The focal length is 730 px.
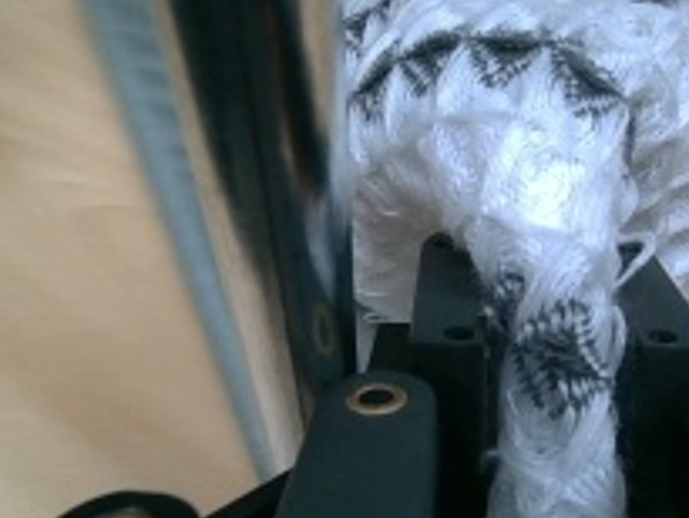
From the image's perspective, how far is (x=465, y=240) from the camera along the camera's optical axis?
8.8cm

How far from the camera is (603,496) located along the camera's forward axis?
0.239 feet

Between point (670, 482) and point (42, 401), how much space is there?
0.453 feet

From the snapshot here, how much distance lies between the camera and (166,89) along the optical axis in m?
0.246

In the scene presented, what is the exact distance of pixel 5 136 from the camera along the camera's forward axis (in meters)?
0.230

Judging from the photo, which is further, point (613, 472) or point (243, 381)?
point (243, 381)

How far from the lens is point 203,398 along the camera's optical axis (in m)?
0.170

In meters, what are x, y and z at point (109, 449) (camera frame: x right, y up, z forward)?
(-0.048, -0.040, 0.163)

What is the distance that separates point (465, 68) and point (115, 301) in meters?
0.127

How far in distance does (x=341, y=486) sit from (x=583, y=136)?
48mm

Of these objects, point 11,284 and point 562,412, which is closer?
point 562,412

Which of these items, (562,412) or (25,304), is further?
(25,304)

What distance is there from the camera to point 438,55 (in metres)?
0.090

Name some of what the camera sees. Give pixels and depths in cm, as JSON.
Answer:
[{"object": "cloth", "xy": [566, 129], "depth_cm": 8.2}]

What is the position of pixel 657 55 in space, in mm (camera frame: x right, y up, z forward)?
(39, 26, 87)

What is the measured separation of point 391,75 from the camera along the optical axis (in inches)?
3.60

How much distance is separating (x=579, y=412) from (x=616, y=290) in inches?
0.70

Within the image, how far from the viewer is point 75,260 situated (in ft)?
0.649
